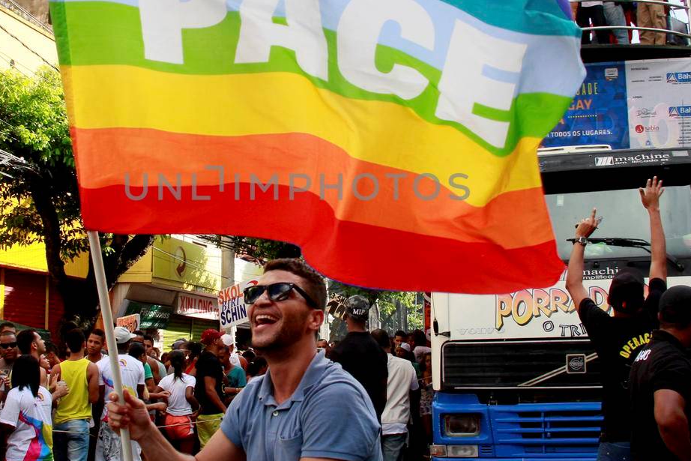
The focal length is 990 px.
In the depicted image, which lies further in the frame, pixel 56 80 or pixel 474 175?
pixel 56 80

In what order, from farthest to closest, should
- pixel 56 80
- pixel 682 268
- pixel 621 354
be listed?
1. pixel 56 80
2. pixel 682 268
3. pixel 621 354

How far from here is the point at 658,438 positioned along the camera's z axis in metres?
4.75

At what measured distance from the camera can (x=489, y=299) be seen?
8.51 metres

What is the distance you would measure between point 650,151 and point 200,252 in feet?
99.3

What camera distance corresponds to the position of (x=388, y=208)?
3.63 meters

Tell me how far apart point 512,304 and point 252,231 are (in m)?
5.38

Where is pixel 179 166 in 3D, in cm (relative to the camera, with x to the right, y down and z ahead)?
(-56, -21, 330)

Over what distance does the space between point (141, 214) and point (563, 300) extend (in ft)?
18.6

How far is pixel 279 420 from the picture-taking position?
3015mm

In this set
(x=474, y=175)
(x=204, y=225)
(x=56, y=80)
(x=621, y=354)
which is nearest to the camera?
(x=204, y=225)

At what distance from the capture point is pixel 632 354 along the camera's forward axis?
562cm

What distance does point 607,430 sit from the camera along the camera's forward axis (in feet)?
18.3

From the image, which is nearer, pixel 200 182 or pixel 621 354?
pixel 200 182

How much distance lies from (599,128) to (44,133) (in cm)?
1361

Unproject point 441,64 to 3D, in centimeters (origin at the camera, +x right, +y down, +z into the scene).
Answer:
(38, -66, 392)

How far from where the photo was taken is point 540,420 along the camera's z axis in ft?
27.0

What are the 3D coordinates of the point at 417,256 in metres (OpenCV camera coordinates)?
(0.26, 0.09, 3.66)

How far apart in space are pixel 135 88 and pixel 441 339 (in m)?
5.69

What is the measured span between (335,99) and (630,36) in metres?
7.32

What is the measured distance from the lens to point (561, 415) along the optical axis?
8197 mm

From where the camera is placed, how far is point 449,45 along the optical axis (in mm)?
3953

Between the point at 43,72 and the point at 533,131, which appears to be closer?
the point at 533,131
